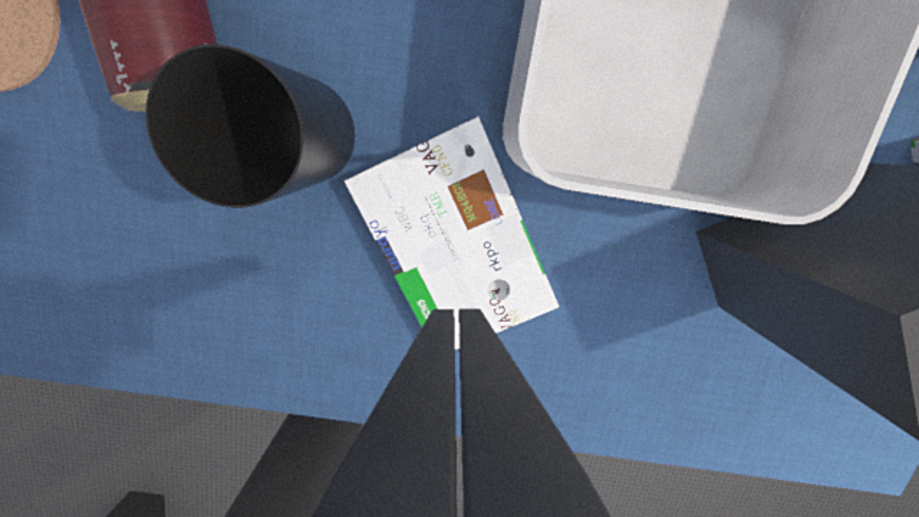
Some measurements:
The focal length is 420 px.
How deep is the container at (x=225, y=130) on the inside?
around 82 mm
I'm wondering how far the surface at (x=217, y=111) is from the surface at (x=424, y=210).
around 117 mm
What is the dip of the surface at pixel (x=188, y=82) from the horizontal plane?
around 90°
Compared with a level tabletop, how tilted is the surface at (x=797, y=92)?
around 90°
